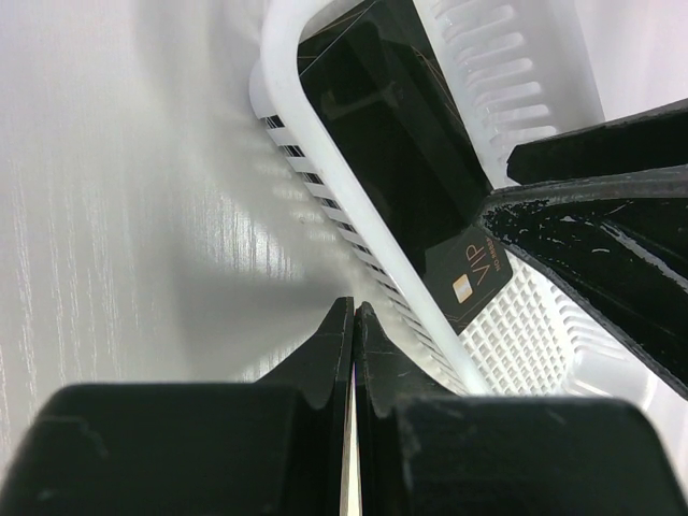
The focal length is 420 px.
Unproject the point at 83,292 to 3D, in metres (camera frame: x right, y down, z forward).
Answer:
(-0.068, 0.009, 0.107)

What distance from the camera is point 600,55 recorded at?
0.22 meters

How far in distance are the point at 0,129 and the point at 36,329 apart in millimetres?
47

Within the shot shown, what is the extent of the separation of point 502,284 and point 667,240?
0.299 feet

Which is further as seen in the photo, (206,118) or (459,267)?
(459,267)

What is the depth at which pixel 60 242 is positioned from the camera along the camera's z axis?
4.02 inches

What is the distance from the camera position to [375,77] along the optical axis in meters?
0.13

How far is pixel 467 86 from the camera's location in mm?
168

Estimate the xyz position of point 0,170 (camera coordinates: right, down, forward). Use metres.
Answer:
(-0.079, -0.020, 0.094)

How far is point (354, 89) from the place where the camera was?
0.13 metres

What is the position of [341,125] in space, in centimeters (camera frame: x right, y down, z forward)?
(-0.3, -4.2, 13.1)

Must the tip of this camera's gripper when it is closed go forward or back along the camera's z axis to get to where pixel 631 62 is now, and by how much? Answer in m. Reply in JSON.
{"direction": "forward", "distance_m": 0.087}

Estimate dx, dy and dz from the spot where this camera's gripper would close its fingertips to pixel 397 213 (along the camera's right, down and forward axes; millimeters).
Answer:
(16, -35, 1)

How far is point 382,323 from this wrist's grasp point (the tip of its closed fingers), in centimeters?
2.1

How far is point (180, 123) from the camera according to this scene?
0.368ft

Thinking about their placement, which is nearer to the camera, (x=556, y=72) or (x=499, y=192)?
(x=499, y=192)

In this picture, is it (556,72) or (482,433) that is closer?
(482,433)

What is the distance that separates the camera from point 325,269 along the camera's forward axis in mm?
146

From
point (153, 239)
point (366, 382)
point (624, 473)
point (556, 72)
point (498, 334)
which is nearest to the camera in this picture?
point (624, 473)

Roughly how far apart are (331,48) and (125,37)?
0.181 ft

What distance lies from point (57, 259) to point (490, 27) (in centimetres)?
16.8

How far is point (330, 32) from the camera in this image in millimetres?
126

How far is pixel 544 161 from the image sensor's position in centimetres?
15.4

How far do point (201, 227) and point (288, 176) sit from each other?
31mm

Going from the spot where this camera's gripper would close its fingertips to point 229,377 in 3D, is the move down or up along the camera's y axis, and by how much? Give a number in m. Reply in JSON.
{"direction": "down", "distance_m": 0.019}

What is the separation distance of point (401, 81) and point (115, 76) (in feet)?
0.28

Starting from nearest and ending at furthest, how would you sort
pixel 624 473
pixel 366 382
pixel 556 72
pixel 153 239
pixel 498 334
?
pixel 624 473, pixel 366 382, pixel 153 239, pixel 556 72, pixel 498 334
